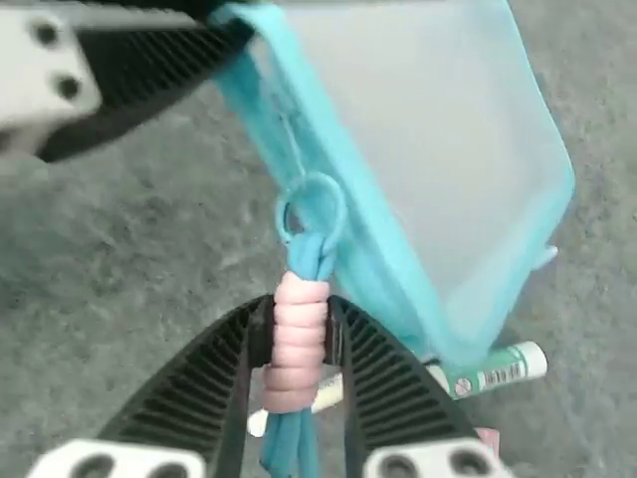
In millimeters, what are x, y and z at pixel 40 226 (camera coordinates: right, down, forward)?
(-137, -6, 215)

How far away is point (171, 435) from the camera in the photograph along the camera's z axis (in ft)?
0.258

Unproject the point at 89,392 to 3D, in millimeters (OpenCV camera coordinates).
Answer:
(-110, 71, 208)

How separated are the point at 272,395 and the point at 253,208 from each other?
133 millimetres

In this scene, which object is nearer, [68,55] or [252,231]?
[68,55]

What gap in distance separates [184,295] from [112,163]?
0.249 feet

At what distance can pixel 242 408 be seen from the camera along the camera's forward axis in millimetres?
99

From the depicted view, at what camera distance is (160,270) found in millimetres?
223

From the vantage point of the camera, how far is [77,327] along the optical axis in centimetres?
21.1

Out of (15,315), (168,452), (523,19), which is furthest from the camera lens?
(523,19)

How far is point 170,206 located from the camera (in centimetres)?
23.0

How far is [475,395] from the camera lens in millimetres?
249

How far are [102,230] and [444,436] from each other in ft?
0.643

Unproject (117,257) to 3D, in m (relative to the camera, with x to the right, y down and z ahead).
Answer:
(-0.103, 0.009, 0.220)

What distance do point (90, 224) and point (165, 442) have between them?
173 millimetres

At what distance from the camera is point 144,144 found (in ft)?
0.762

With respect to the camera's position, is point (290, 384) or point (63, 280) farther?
point (63, 280)

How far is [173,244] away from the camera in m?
0.227

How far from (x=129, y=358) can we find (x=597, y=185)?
0.297 meters

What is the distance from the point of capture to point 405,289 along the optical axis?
0.475ft

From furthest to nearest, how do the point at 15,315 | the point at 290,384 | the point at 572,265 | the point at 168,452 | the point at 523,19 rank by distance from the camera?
the point at 523,19 → the point at 572,265 → the point at 15,315 → the point at 290,384 → the point at 168,452

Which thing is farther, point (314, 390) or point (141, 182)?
point (141, 182)

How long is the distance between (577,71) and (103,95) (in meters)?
0.317
